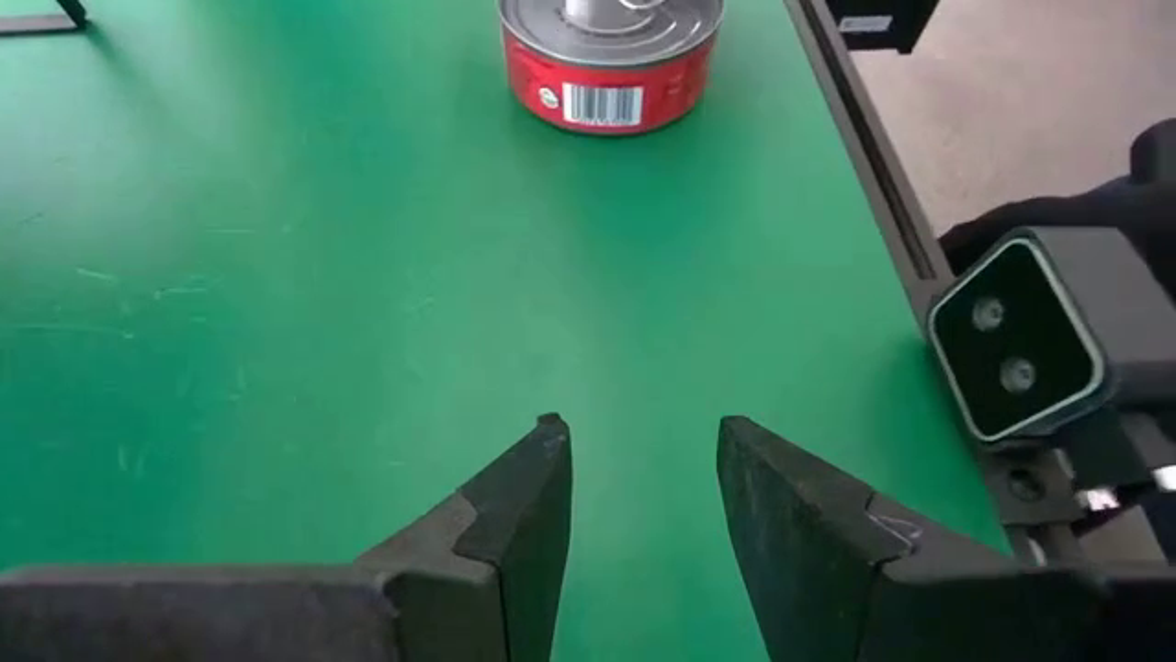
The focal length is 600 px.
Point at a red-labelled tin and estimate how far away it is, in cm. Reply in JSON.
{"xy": [607, 56], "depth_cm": 20.3}
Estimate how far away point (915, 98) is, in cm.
145.0
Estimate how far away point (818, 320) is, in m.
0.19
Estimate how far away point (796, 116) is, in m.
0.23
